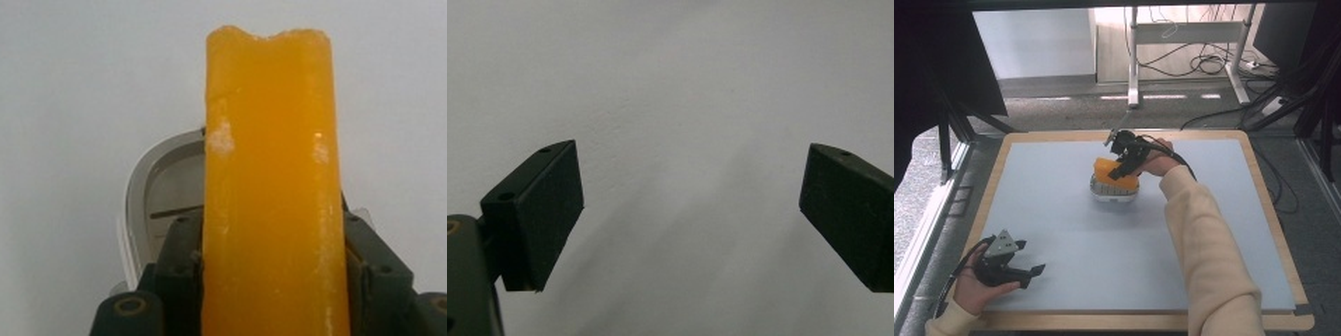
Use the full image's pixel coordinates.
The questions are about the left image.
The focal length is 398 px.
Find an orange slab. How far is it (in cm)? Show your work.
Location: (270, 227)
Endpoints: (203, 233), (343, 231)
Apparent span = √((343 - 203)² + (233 - 231)²) = 140 px
Real span ≈ 3.0 cm
Distance = focal length · real span / apparent span = 398 · 3.0 / 140 = 8.5 cm
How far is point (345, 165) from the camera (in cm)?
21.3
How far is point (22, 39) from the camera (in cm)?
22.9
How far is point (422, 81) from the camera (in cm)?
22.6
